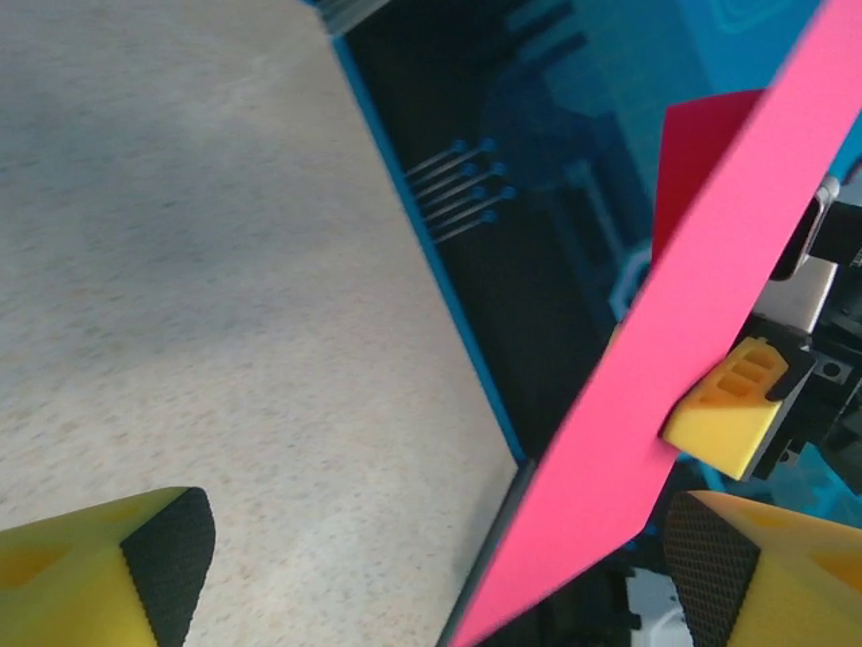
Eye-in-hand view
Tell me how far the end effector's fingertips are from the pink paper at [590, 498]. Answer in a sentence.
I'd put it at 9.1 cm.
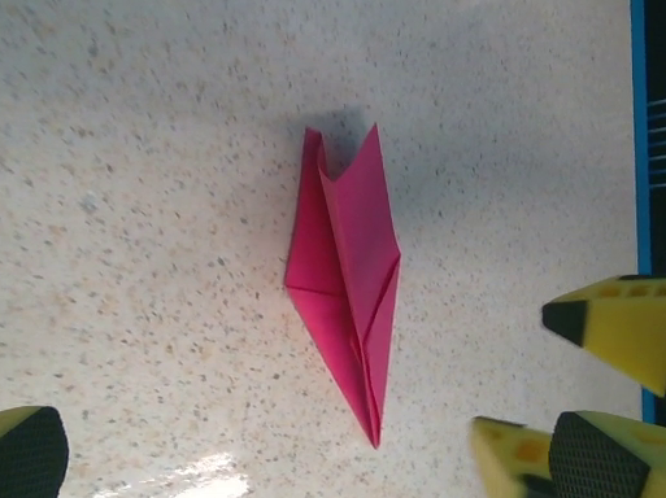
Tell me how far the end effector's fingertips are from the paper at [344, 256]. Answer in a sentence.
I'd put it at 19.4 cm.
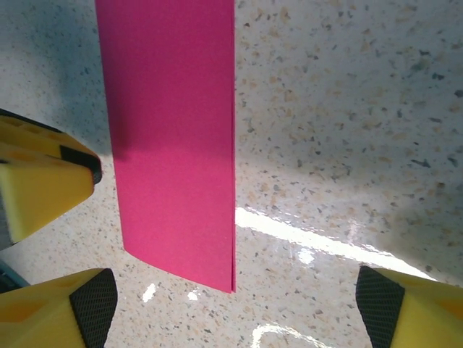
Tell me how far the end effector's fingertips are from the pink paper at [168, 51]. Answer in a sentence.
I'd put it at 11.4 cm.
